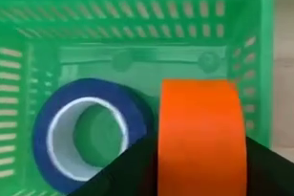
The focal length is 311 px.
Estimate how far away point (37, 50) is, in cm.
18.8
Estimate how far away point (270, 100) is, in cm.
12.0
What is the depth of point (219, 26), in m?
0.151
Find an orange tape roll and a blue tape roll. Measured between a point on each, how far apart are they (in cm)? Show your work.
Orange tape roll: at (200, 161), depth: about 8.5 cm
Blue tape roll: at (89, 138), depth: about 18.1 cm
Offset across the image: about 5.6 cm
Depth offset = 18.1 - 8.5 = 9.6 cm
Distance = sqrt(offset across the image^2 + depth offset^2) = sqrt(5.6^2 + 9.6^2) = 11.1 cm
